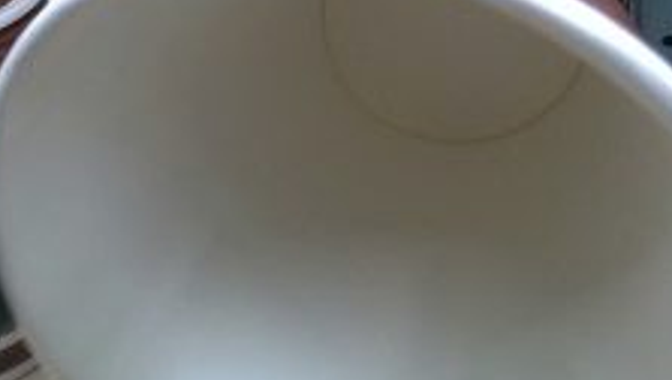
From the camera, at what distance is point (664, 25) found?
0.383 feet

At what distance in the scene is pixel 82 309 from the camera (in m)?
0.075

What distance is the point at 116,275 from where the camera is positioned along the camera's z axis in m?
0.078

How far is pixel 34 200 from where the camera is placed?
0.067 metres

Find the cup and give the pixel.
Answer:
(411, 212)

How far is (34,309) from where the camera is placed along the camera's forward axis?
71mm
